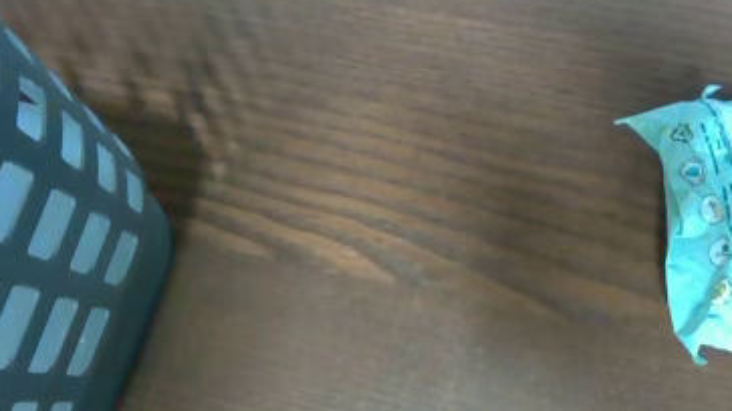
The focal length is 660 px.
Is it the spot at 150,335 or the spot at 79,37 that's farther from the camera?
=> Ranking the spot at 150,335 and the spot at 79,37 by depth, the farther comes out as the spot at 79,37.
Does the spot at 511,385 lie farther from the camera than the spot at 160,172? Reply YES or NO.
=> NO
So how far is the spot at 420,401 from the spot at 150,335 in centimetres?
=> The segment joining the spot at 420,401 and the spot at 150,335 has a length of 13.1 cm.
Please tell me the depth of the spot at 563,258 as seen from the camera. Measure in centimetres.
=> The spot at 563,258 appears at a camera distance of 28.4 cm.
